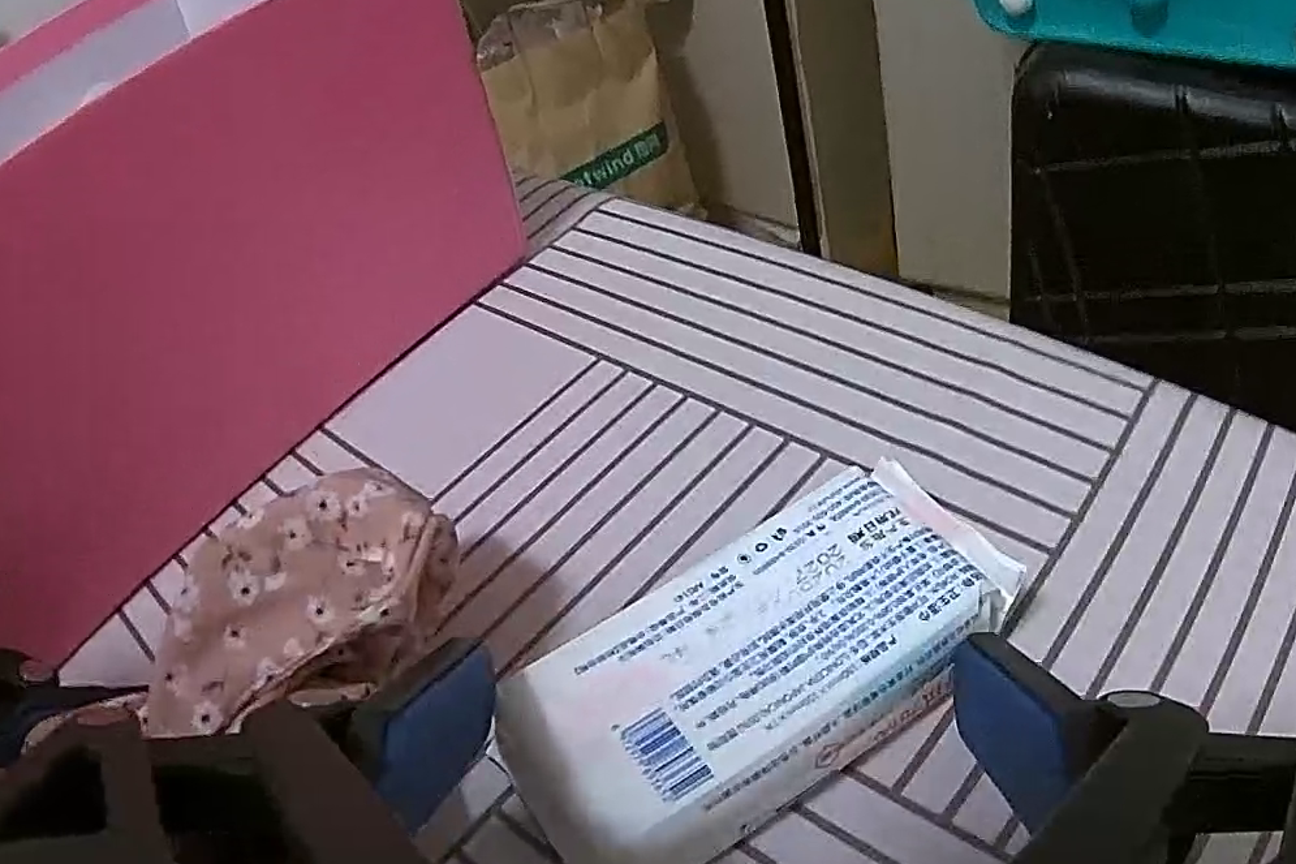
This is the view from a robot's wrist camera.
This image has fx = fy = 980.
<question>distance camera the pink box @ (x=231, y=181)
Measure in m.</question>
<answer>0.206m</answer>
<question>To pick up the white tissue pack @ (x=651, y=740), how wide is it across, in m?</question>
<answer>0.041m</answer>
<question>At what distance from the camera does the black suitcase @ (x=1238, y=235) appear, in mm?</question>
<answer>635mm</answer>
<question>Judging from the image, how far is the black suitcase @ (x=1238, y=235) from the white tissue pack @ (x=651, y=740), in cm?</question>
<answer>66.3cm</answer>
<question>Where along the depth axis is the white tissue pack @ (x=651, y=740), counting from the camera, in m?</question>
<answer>0.139m</answer>
